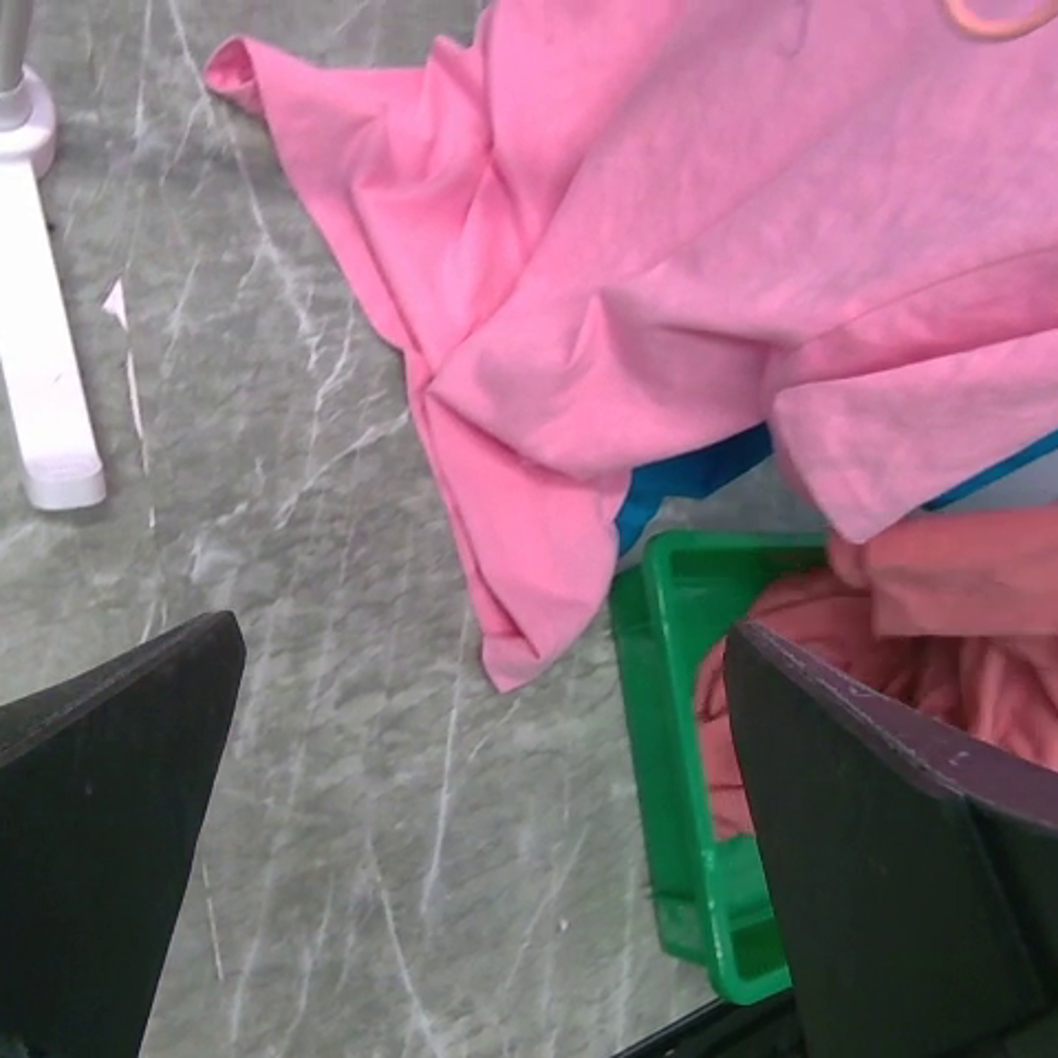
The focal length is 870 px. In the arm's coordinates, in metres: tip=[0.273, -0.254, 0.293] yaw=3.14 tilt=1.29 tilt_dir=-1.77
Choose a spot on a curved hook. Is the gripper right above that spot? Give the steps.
Curved hook: pixel (1006, 31)
Where the gripper would land: (138, 752)
Gap right in the picture: about 0.111 m
Gap up in the picture: about 0.158 m
Picture right, in the arm's axes = (cos(yaw), sin(yaw)) = (cos(3.14), sin(3.14)) = (-1.000, 0.002)
Picture up, in the arm's axes = (-sin(yaw), cos(yaw)) = (-0.002, -1.000)
Move = gap right * picture right + gap up * picture up = 0.111 * (-1.000, 0.002) + 0.158 * (-0.002, -1.000) = (-0.111, -0.158) m
Goal = tip + move = (0.273, -0.254) + (-0.111, -0.158) = (0.162, -0.412) m
Length of the move = sqrt((-0.111)^2 + (-0.158)^2) = 0.193 m
Lined up (within 0.02 m)? 0.193 >= 0.02, so no
